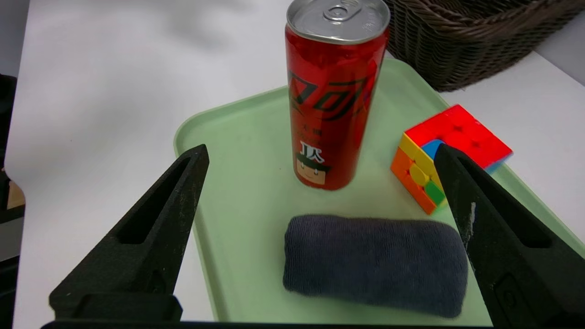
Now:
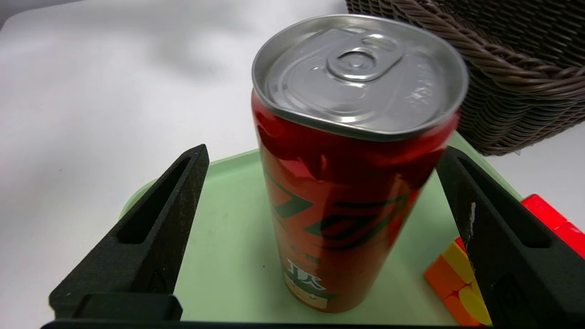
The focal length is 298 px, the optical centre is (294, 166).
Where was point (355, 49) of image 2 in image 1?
[337, 5]
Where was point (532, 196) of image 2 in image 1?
[456, 106]
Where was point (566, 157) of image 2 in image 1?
[498, 91]
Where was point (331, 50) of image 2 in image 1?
[325, 7]
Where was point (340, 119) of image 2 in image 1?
[330, 36]
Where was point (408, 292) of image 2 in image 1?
[379, 179]
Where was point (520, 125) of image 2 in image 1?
[458, 64]
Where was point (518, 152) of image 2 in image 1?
[464, 89]
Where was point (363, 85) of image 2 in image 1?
[341, 22]
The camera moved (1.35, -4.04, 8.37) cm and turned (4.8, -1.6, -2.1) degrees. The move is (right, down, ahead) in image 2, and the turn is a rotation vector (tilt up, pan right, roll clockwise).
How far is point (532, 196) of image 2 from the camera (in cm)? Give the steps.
In image 1: (456, 106)
Lens distortion: small
Without the rotation = (456, 106) rotated by (-4.8, 1.6, 2.1) degrees = (466, 137)
Shift in x = 466 - 532 = -66 px
Pixels from centre = 466 - 294 = 172 px
Depth = (focal length * move right - pixels from centre * move ahead) / shift = (298 * 1.35 - 172 * 8.37) / (-66) = (402.3 - 1439.64) / (-66) = -1037.34 / (-66) = 15.7 cm
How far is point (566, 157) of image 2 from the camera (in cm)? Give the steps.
In image 1: (498, 91)
Lens distortion: small
Without the rotation = (498, 91) rotated by (-4.8, 1.6, 2.1) degrees = (509, 123)
Shift in x = 509 - 566 = -57 px
Pixels from centre = 509 - 294 = 215 px
Depth = (focal length * move right - pixels from centre * move ahead) / shift = (298 * 1.35 - 215 * 8.37) / (-57) = (402.3 - 1799.55) / (-57) = -1397.25 / (-57) = 24.5 cm
